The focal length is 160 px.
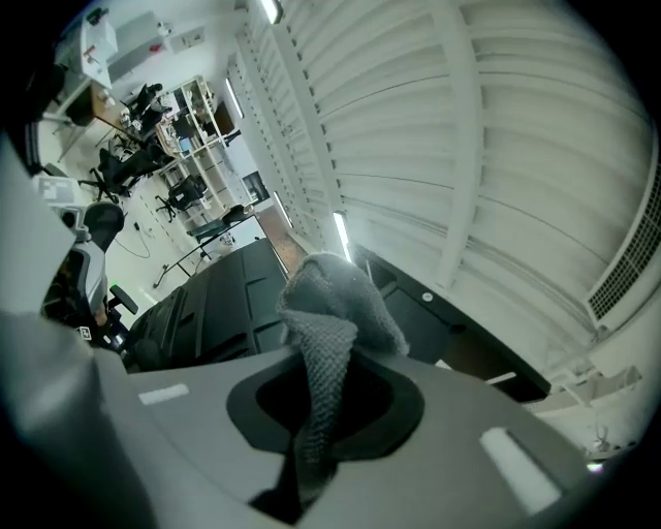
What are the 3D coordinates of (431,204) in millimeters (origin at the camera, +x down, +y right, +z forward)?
(-505, 814, 1113)

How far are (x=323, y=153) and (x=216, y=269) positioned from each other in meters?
2.002

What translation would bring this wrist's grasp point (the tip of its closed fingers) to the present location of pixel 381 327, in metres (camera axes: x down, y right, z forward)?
(-0.014, 0.038, -0.015)

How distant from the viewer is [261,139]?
344.7 cm

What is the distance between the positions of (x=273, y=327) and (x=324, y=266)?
0.781ft

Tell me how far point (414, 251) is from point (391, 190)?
0.682 m

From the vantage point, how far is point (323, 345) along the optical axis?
7.3 centimetres

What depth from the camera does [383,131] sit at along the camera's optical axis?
1045mm

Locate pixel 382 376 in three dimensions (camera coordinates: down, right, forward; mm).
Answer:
(54, 24, 64)

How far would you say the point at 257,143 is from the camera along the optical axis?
3.453 m

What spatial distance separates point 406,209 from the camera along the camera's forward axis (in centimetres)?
137.4

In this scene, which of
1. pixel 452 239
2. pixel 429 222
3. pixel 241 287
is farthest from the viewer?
pixel 429 222

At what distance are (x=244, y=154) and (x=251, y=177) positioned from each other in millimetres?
699

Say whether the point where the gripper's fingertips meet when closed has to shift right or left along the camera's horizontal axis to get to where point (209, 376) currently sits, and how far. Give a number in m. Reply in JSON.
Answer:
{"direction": "left", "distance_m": 0.043}

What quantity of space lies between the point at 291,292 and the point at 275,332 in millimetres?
215

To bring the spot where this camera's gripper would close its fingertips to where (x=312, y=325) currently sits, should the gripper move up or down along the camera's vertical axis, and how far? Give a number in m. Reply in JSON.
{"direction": "up", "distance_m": 0.020}

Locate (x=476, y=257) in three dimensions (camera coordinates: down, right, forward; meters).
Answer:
(-0.060, 1.140, 0.974)

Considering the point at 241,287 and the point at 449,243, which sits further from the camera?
the point at 449,243

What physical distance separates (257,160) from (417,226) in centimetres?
457.6

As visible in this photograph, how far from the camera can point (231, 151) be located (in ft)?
10.965

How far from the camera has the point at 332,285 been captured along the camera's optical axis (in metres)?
0.095

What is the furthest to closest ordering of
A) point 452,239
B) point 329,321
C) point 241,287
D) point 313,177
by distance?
point 313,177 → point 452,239 → point 241,287 → point 329,321

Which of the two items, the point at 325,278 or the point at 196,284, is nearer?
the point at 325,278

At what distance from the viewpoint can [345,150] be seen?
1.561 meters

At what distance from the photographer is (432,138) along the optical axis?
0.783m

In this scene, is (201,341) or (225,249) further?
(225,249)

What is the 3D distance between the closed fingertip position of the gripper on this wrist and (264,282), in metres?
0.326
